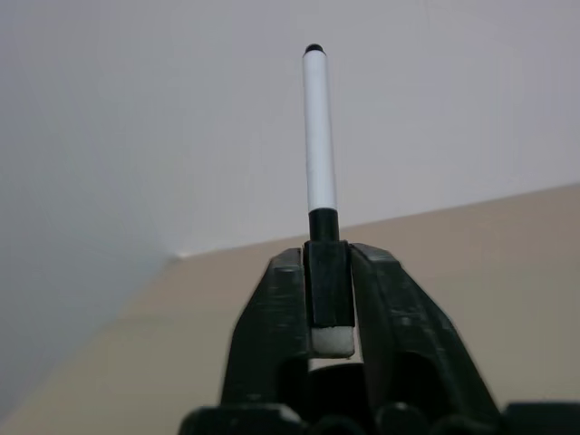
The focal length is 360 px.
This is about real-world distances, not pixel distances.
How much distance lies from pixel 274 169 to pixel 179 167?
0.521 ft

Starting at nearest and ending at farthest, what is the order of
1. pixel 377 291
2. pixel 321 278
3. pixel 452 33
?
pixel 377 291 → pixel 321 278 → pixel 452 33

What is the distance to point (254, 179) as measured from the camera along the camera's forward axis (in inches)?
22.77

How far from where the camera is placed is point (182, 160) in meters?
0.586

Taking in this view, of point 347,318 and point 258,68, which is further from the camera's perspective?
point 258,68

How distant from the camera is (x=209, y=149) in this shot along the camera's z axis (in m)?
0.571

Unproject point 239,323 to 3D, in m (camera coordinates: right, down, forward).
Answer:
(-0.010, 0.020, 0.069)

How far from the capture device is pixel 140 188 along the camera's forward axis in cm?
61.6

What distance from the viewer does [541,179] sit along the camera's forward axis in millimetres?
507

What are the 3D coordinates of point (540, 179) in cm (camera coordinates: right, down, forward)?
(35.7, -5.6, 50.7)

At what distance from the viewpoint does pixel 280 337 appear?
64 millimetres

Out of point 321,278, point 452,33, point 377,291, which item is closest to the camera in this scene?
point 377,291

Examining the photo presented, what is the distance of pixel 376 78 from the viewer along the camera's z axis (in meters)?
0.496

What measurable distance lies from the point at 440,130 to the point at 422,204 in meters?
0.111

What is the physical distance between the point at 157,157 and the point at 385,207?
37.9 cm

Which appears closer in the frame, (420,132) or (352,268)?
(352,268)

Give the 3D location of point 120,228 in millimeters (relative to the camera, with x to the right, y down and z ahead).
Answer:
(-308, 17, 650)

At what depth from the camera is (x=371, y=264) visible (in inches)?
3.28

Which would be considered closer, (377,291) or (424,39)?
(377,291)

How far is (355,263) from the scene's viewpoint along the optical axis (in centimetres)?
9.1

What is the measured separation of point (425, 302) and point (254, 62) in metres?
0.509

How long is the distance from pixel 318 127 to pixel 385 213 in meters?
0.468

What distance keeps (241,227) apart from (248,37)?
0.967 feet
